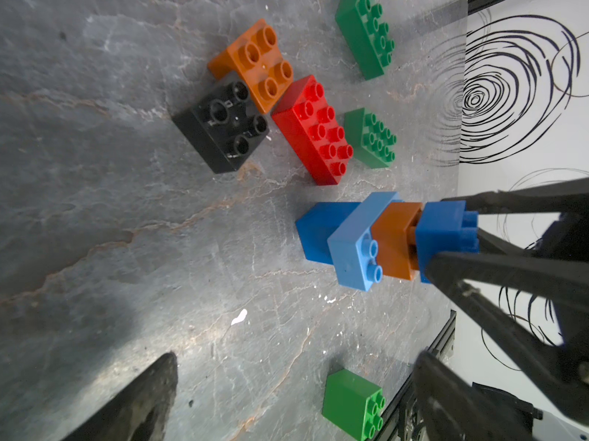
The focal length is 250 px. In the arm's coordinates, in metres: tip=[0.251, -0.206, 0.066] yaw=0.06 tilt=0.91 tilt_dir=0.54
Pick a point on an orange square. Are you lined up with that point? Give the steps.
Orange square: at (253, 57)
Going straight down, the gripper lands at: (212, 315)
Gap right in the image ≈ 0.015 m
Gap up in the image ≈ 0.124 m
Image right, in the arm's axes = (cos(yaw), sin(yaw)) = (cos(0.06), sin(0.06)) = (0.998, 0.060)
Image up, in the arm's axes = (-sin(yaw), cos(yaw)) = (-0.060, 0.998)
Move = gap right * image right + gap up * image up = 0.015 * (0.998, 0.060) + 0.124 * (-0.060, 0.998) = (0.008, 0.125) m
New position = tip + move = (0.251, -0.206) + (0.008, 0.125) = (0.259, -0.081) m
Distance to move = sqrt(0.008^2 + 0.125^2) = 0.125 m
Lined up (within 0.02 m)? 0.125 >= 0.02, so no
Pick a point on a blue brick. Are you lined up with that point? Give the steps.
Blue brick: at (447, 228)
Going straight down, the gripper lands at: (212, 315)
Gap right in the image ≈ 0.067 m
Gap up in the image ≈ 0.046 m
Image right, in the arm's axes = (cos(yaw), sin(yaw)) = (cos(0.06), sin(0.06)) = (0.998, 0.060)
Image up, in the arm's axes = (-sin(yaw), cos(yaw)) = (-0.060, 0.998)
Move = gap right * image right + gap up * image up = 0.067 * (0.998, 0.060) + 0.046 * (-0.060, 0.998) = (0.064, 0.050) m
New position = tip + move = (0.251, -0.206) + (0.064, 0.050) = (0.315, -0.156) m
Distance to move = sqrt(0.064^2 + 0.050^2) = 0.081 m
Lined up (within 0.02 m)? 0.081 >= 0.02, so no
